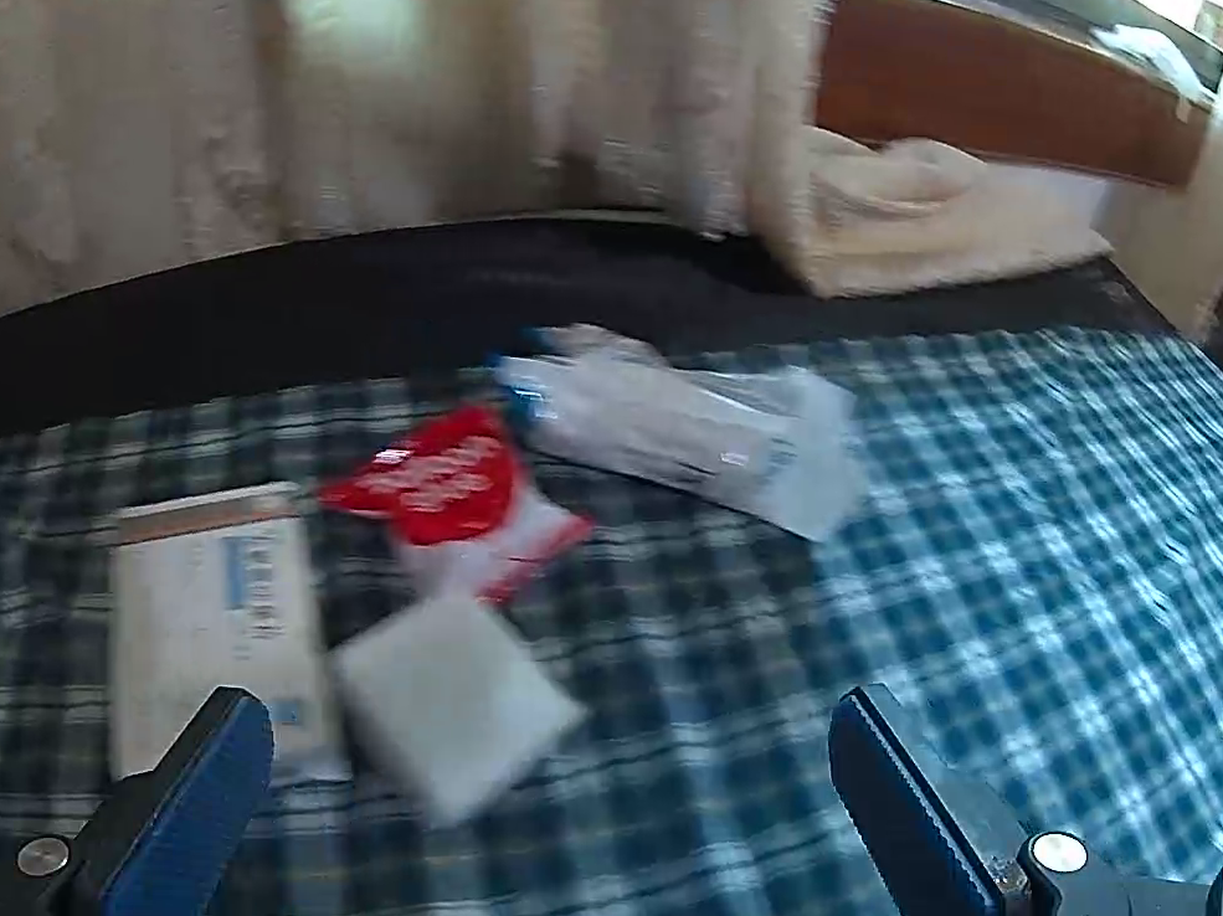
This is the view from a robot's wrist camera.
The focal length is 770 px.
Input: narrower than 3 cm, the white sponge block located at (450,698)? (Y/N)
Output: N
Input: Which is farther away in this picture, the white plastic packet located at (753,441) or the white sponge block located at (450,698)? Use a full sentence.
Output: Measured from the camera, the farther of the white plastic packet located at (753,441) and the white sponge block located at (450,698) is the white plastic packet.
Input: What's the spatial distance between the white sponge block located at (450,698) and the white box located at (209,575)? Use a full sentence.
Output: The distance separating the white sponge block located at (450,698) and the white box located at (209,575) is roughly 9.1 cm.
